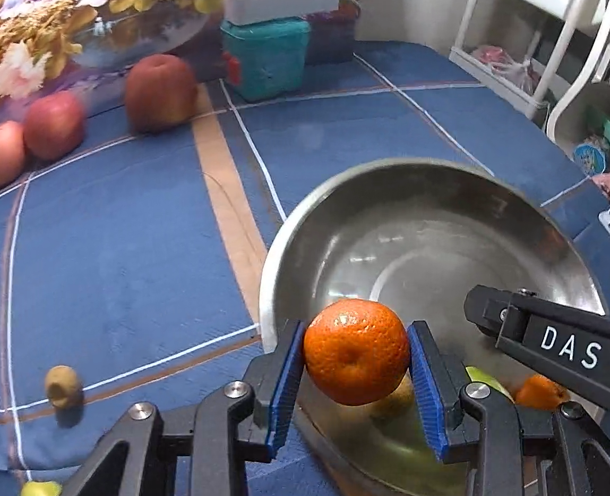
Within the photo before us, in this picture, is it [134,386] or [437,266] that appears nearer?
[134,386]

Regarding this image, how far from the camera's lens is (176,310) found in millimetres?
182

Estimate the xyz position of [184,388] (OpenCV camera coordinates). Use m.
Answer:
(-0.067, 0.075, 0.157)

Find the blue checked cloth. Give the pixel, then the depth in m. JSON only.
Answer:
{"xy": [124, 251], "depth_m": 0.202}

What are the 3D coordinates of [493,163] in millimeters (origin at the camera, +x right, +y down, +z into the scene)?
(190, -87, 283)

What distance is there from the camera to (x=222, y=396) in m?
0.076

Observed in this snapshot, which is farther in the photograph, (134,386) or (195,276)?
(195,276)

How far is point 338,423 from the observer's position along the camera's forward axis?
0.457 ft

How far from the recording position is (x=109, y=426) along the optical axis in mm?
139

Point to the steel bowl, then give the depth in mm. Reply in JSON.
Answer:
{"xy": [400, 192], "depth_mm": 225}

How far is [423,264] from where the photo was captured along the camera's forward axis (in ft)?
0.690

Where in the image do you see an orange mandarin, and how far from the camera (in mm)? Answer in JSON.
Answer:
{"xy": [356, 358], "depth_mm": 97}

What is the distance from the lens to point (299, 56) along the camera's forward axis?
11.71 inches

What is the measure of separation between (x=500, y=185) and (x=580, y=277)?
0.314 feet

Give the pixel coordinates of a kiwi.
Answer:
(63,386)

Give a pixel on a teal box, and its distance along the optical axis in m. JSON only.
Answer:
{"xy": [267, 59], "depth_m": 0.282}

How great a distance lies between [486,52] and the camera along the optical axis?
45.6cm

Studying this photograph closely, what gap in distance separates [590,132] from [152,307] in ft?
2.068

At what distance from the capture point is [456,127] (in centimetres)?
31.4

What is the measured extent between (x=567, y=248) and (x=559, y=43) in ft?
1.196

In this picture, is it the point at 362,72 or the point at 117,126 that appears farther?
the point at 362,72

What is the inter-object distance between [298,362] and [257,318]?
83 millimetres
